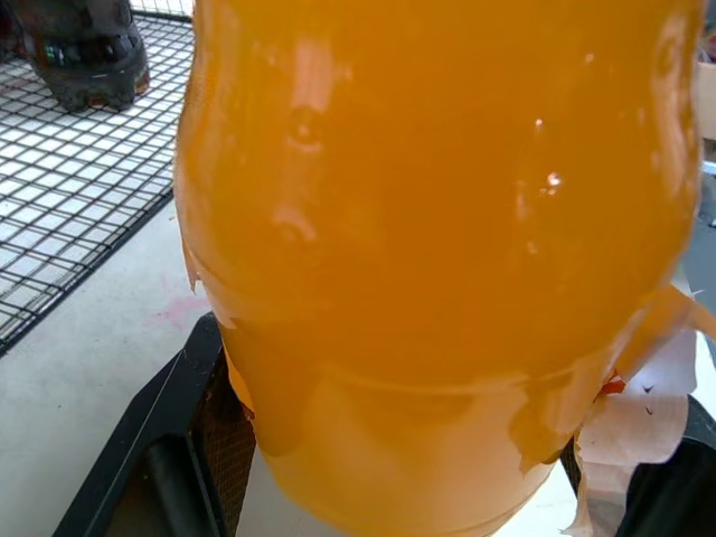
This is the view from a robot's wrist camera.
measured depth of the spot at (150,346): 14.2 centimeters
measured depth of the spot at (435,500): 6.3 centimeters
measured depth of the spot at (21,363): 13.5 centimeters
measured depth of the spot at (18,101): 25.4 centimeters
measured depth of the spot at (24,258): 16.7 centimeters
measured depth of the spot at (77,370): 13.4 centimeters
